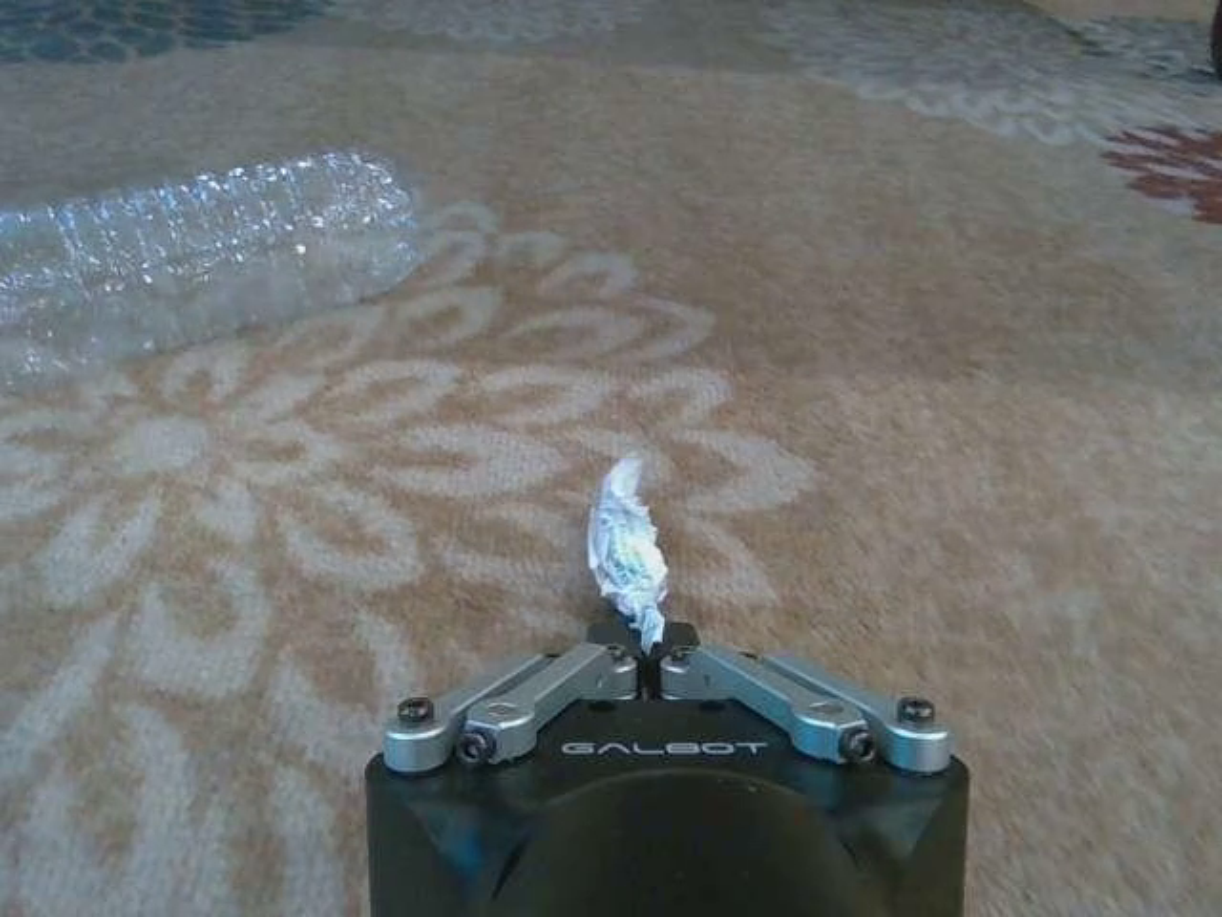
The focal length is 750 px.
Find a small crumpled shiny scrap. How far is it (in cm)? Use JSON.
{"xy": [625, 545], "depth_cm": 22.2}
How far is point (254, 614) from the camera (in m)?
0.22
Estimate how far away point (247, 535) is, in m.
0.24
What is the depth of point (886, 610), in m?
0.23
